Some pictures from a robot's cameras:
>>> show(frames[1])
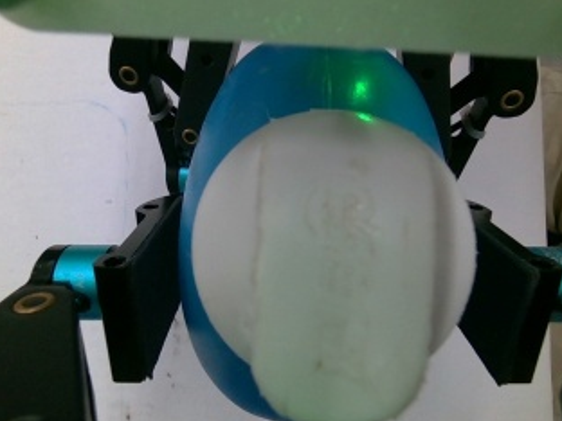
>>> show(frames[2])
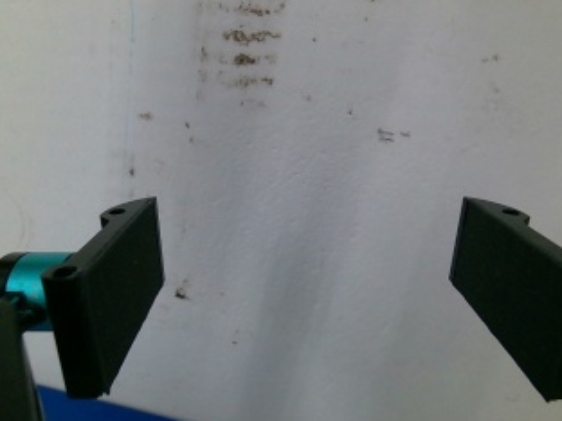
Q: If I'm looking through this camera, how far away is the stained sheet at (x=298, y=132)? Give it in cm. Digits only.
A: 20.1
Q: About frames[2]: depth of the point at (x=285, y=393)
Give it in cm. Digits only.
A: 23.5
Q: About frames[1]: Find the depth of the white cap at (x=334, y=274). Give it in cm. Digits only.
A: 4.8
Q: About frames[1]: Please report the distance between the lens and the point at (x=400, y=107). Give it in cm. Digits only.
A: 7.0
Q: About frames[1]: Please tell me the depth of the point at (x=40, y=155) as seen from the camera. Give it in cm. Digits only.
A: 28.9
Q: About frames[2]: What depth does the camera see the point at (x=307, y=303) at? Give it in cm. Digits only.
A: 22.1
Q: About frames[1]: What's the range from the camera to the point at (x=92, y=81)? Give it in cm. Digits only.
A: 29.2
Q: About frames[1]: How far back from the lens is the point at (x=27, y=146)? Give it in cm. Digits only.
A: 29.0
